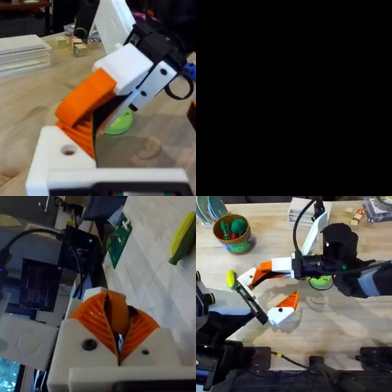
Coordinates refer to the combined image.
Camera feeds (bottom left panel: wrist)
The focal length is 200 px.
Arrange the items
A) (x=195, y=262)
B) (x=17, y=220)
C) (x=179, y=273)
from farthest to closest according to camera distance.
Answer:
(x=17, y=220)
(x=179, y=273)
(x=195, y=262)

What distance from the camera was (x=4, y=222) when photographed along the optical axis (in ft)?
10.065

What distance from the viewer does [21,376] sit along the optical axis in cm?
345.2

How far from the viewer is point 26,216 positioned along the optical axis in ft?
13.169

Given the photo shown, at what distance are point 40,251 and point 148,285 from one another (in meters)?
2.842

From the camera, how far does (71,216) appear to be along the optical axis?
16.014ft

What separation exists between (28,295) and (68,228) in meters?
0.895

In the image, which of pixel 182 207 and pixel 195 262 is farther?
pixel 182 207

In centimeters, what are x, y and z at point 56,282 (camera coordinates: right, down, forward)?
(-39.4, -10.9, 197.7)

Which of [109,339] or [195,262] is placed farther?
[195,262]

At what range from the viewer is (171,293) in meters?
0.360

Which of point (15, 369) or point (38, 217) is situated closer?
point (15, 369)

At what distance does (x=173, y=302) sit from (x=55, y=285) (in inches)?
68.61

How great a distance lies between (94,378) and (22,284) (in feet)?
6.617

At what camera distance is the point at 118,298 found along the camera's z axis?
0.187 m

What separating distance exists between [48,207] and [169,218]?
4658 mm

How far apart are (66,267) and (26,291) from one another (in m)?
0.650

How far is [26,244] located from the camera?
2.991 metres

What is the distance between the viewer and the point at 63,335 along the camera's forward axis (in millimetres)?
152

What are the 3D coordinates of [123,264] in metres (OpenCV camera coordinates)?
(0.084, -0.096, 0.635)

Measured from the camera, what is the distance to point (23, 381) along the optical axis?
3397 mm

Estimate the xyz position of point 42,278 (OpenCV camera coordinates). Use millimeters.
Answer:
(-521, -148, 1949)

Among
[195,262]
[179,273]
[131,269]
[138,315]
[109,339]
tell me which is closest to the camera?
[109,339]
